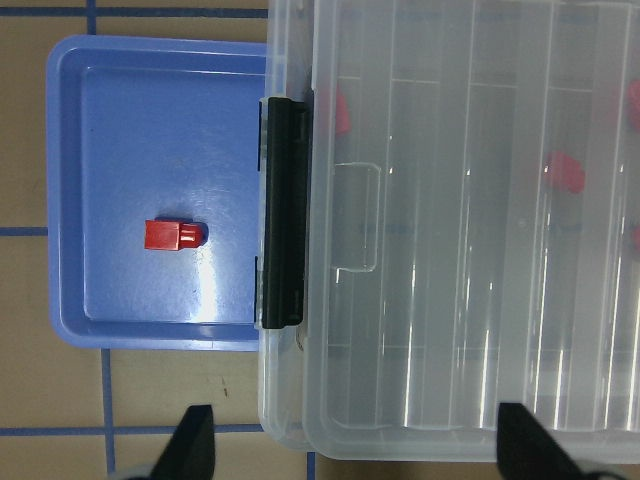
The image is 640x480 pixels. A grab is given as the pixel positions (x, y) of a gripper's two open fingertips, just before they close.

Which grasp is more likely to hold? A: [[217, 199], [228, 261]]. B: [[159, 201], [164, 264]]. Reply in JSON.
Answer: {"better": "B", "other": "misses"}

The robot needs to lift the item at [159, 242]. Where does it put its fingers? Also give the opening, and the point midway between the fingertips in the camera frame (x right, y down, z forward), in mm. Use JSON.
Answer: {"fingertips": [[176, 257], [178, 211]], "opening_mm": 52, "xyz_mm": [-164, -6, 518]}

